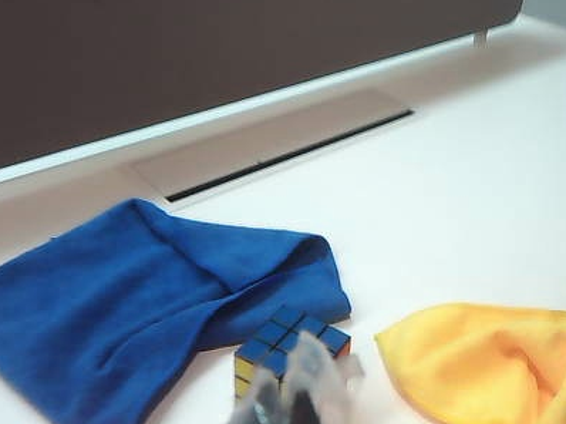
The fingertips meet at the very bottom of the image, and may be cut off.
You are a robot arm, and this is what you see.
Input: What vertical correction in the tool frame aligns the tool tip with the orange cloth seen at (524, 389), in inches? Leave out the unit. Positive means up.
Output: -11.2
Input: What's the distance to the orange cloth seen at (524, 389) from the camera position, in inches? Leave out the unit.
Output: 17.8
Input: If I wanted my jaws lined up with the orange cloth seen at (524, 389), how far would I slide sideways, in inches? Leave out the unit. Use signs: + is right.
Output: +5.2
